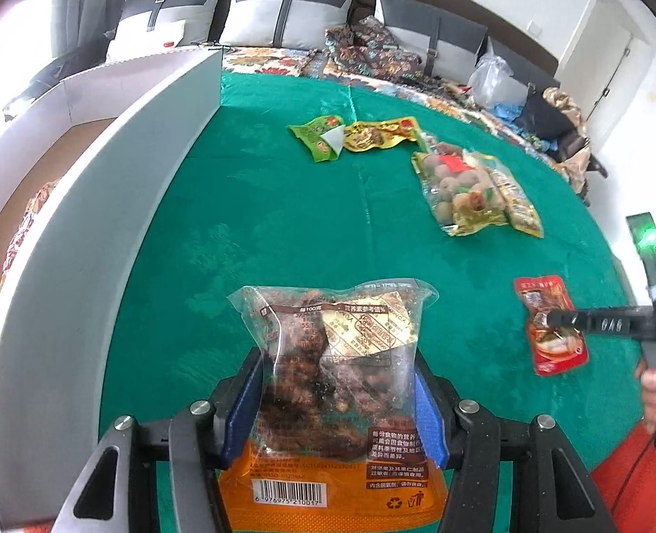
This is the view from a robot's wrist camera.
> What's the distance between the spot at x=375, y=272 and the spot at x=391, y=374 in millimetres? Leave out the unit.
130
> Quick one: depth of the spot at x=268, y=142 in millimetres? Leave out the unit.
307
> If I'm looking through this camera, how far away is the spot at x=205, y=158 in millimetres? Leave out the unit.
271
